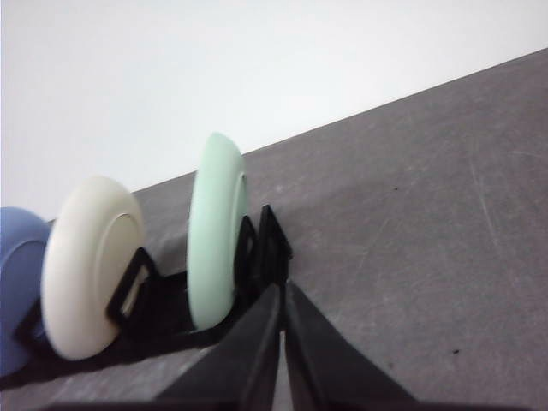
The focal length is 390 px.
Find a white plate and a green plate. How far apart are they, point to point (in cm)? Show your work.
White plate: at (91, 265), depth ~ 36.5 cm
Green plate: at (214, 231), depth ~ 30.8 cm
Gap in the image plane ~ 13.0 cm
Depth gap = 36.5 - 30.8 = 5.7 cm
Distance = sqrt(gap in the image plane**2 + depth gap**2) = sqrt(13.0**2 + 5.7**2) = 14.2 cm
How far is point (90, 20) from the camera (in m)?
0.677
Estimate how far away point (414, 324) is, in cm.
33.9
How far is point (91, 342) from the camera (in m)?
0.383
